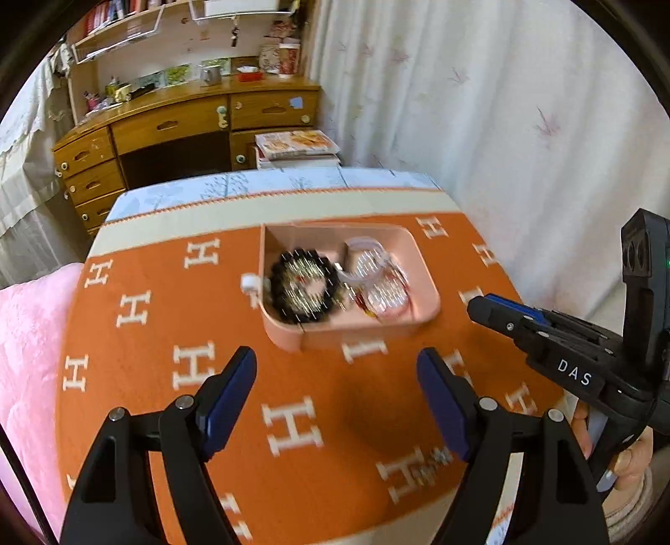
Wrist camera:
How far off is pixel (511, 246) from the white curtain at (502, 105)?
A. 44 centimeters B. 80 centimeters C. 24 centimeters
C
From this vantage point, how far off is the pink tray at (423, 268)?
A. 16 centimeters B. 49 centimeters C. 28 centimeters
C
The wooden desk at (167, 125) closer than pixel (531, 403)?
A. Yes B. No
B
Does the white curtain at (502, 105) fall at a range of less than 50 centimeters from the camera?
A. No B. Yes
B
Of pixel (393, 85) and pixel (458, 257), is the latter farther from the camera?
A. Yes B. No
B
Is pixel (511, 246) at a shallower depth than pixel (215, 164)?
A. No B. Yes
B
